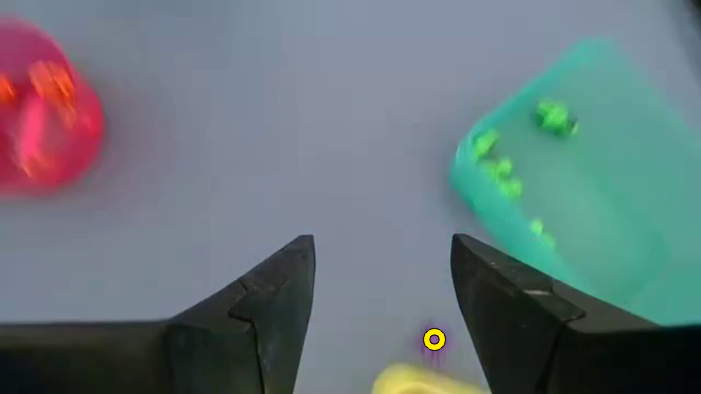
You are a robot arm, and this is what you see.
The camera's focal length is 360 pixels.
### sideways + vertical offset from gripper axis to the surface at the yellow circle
Right: 5.1cm / down: 13.3cm

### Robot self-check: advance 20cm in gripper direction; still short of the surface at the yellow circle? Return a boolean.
False

